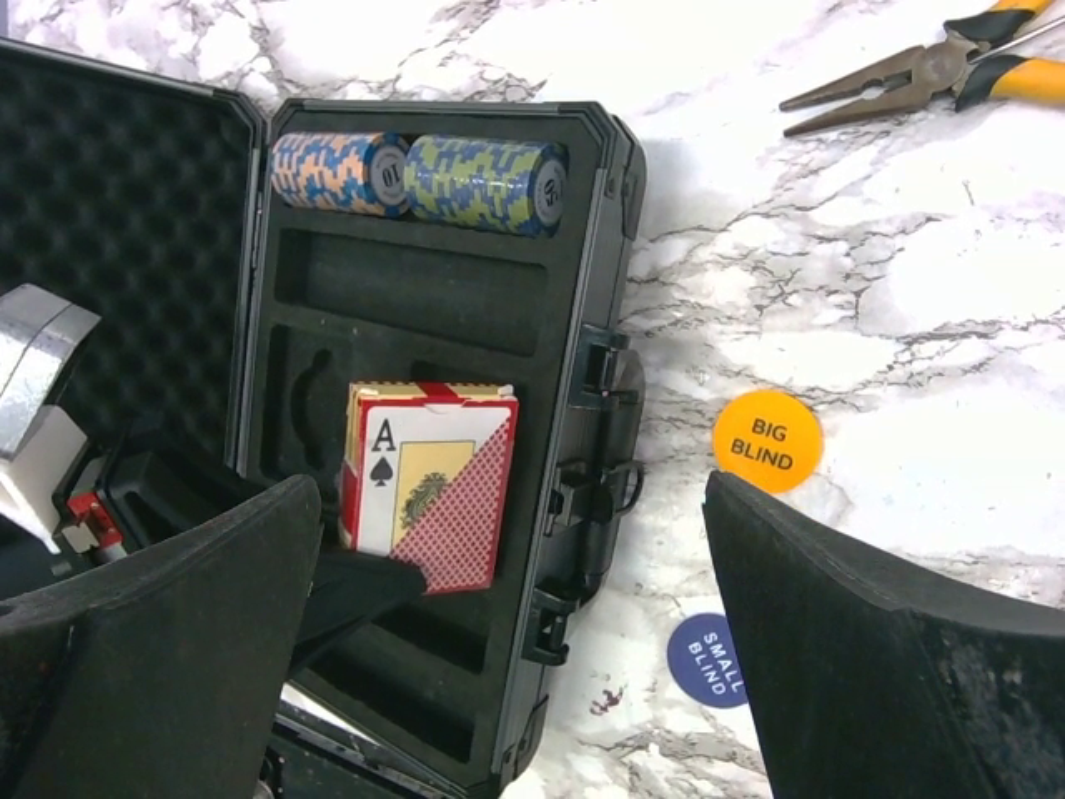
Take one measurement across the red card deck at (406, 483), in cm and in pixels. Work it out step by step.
Real size ≈ 6.8 cm
Endpoints: (343, 478), (504, 492)
Size in pixels = √((504 - 343)² + (492 - 478)²) = 162 px
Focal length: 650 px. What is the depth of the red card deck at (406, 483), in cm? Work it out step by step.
Distance from the camera = focal length × real size / size in pixels = 650 × 6.8 / 162 = 27.3 cm
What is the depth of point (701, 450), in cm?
32.3
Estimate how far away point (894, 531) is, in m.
0.29
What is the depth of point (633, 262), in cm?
32.9
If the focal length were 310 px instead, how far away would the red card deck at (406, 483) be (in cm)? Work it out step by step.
Distance from the camera = focal length × real size / size in pixels = 310 × 6.8 / 162 = 13.0 cm
